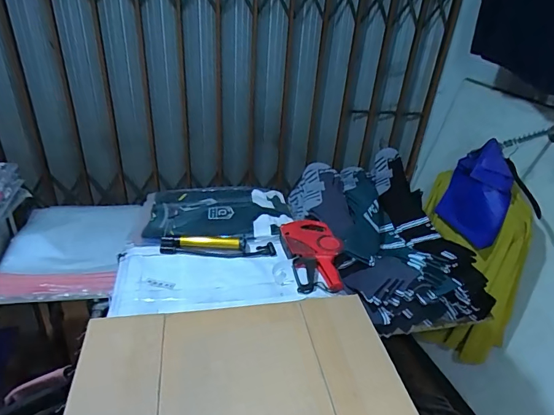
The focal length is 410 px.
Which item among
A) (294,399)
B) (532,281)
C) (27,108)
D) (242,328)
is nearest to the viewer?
(294,399)

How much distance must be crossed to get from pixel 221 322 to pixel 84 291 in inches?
14.79

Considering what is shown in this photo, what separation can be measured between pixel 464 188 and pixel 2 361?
1595 mm

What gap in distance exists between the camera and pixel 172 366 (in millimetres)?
648

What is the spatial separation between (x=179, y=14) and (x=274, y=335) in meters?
1.775

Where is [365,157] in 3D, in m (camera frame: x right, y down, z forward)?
(0.519, -0.287, 2.341)

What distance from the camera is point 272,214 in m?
1.092

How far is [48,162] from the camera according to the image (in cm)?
188.7

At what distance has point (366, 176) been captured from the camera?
1278 mm

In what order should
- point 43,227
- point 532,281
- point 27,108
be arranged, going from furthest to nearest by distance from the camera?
point 27,108 > point 532,281 > point 43,227

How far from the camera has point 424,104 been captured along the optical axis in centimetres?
212.7

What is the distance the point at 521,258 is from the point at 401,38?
123.1 cm

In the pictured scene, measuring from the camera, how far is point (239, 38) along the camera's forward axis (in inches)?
84.07

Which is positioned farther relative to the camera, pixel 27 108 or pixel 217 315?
pixel 27 108

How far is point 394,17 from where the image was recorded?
6.446ft

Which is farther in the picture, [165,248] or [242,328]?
[165,248]

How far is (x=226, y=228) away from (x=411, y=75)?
1.505 metres

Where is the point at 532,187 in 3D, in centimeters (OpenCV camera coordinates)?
(100.1, -7.7, 152.1)

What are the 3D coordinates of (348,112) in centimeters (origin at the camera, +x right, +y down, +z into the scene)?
(38.5, -50.4, 216.7)

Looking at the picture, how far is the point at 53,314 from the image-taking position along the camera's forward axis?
123.7cm

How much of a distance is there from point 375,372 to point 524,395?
120.3 cm

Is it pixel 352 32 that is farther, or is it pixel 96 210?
pixel 352 32

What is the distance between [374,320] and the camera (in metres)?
0.842
